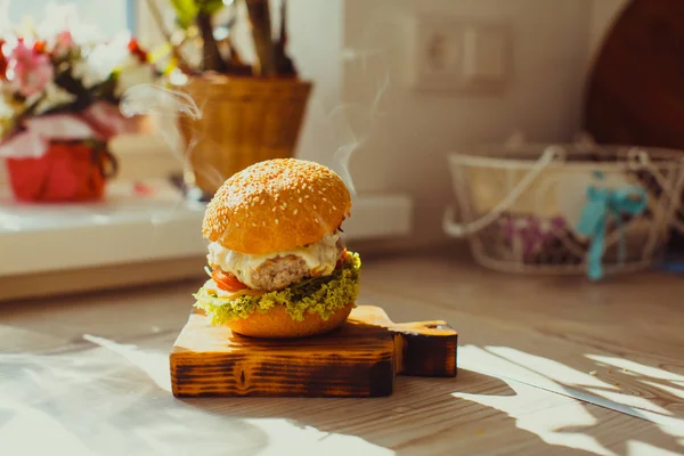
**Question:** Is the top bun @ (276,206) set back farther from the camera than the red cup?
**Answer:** No.

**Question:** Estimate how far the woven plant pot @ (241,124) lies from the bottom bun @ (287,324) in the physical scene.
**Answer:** 390 millimetres.

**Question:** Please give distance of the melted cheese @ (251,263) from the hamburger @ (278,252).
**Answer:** 21 millimetres.

